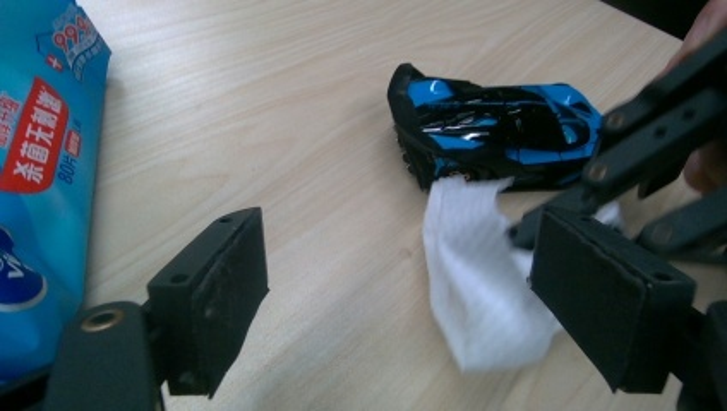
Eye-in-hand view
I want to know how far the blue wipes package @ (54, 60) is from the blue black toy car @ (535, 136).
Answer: About 22.9 cm
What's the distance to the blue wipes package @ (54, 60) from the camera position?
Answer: About 16.3 cm
